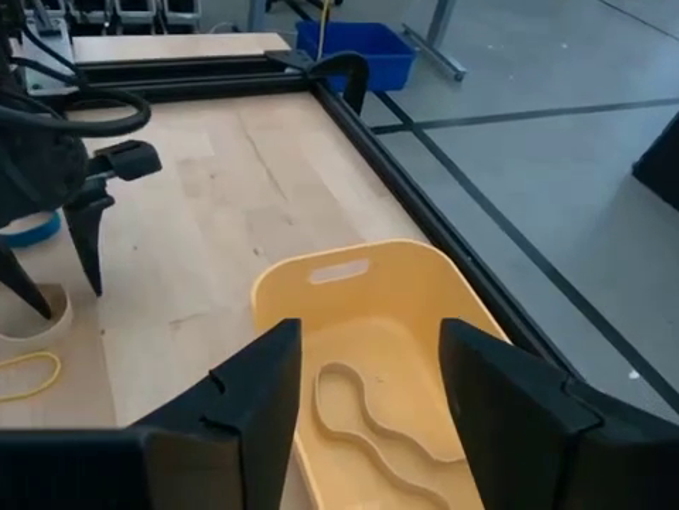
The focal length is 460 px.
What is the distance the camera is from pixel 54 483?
1.39 inches

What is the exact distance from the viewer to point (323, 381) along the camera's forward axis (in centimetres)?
32.4

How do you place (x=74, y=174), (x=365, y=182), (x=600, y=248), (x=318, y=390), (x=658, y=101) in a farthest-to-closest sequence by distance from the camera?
(x=658, y=101) > (x=600, y=248) > (x=365, y=182) > (x=318, y=390) > (x=74, y=174)

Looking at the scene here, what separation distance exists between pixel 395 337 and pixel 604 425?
303 millimetres

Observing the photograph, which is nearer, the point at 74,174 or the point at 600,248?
the point at 74,174

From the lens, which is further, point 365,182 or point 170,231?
point 365,182

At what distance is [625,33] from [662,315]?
3362mm

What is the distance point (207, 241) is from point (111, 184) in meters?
0.12

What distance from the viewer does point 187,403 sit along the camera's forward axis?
65 millimetres

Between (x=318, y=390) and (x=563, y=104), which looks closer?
(x=318, y=390)

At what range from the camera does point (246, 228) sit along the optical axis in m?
0.42

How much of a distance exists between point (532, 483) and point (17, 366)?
332 millimetres

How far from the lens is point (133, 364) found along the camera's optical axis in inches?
12.17

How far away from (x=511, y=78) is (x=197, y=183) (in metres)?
2.95

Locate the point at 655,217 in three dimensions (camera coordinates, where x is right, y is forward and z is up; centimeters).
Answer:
(144.9, 213.7, 17.2)

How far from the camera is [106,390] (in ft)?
0.96

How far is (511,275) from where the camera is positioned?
5.588 ft

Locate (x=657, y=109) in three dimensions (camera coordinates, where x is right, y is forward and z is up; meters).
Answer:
(2.022, 2.972, 0.925)

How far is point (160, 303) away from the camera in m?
0.35

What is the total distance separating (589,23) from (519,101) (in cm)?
201.6

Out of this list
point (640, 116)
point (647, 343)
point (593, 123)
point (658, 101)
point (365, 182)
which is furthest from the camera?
point (658, 101)

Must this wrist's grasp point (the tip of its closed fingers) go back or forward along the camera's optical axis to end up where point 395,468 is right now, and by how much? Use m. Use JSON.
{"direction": "forward", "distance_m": 0.181}

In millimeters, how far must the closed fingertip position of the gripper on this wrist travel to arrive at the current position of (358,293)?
235

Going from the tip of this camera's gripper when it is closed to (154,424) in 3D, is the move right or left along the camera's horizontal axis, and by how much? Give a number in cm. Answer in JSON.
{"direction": "left", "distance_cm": 3.1}

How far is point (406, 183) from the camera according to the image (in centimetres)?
48.6

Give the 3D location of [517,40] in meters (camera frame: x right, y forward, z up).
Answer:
(1.309, 3.429, 1.585)

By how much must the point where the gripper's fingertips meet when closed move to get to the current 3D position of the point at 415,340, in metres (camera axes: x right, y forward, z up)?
(0.051, 0.246, -0.047)
